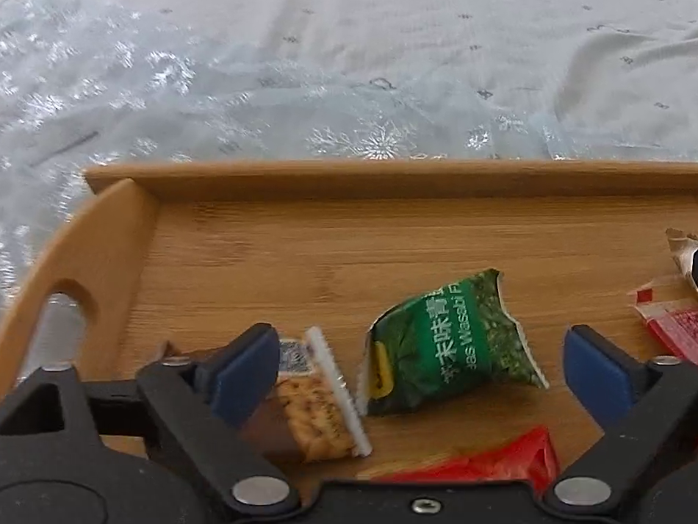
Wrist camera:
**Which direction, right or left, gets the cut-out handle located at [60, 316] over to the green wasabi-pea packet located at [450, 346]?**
Right

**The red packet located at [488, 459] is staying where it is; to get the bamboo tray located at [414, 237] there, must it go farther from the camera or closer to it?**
Closer

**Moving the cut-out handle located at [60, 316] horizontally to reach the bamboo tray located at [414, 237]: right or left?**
Right

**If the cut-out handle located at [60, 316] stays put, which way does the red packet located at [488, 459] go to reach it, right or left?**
Left

